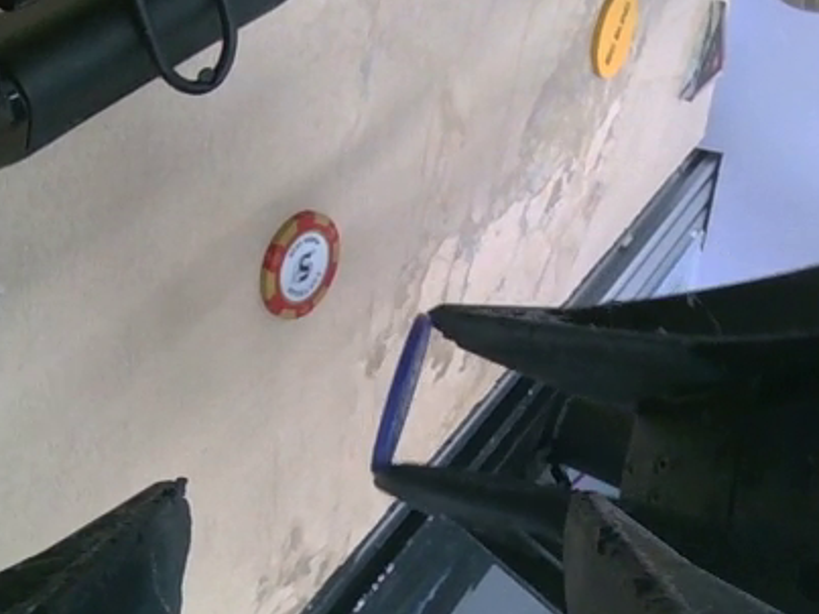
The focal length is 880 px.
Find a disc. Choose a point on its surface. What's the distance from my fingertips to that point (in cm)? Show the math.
Where the fingertips would meet: at (377, 501), depth: about 14.8 cm
Disc: at (299, 267), depth: about 31.0 cm
Ahead = object depth - fingertip depth = 31.0 - 14.8 = 16.2 cm
Right of the fingertips: about -3.6 cm
Down from the fingertips: about -5.6 cm
Distance = sqrt(ahead^2 + right^2 + down^2) = sqrt(16.2^2 + (-3.6)^2 + (-5.6)^2) = 17.5 cm
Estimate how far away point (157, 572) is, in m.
0.127
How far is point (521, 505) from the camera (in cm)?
22.0
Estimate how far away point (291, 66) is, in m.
0.271
